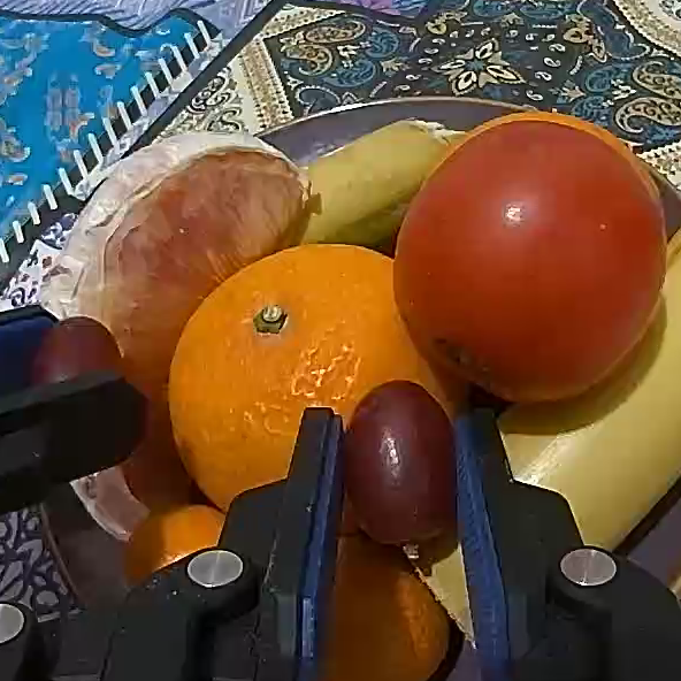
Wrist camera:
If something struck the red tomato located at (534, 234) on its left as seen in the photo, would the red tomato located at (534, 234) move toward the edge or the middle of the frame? the edge
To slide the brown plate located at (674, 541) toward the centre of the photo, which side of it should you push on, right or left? right
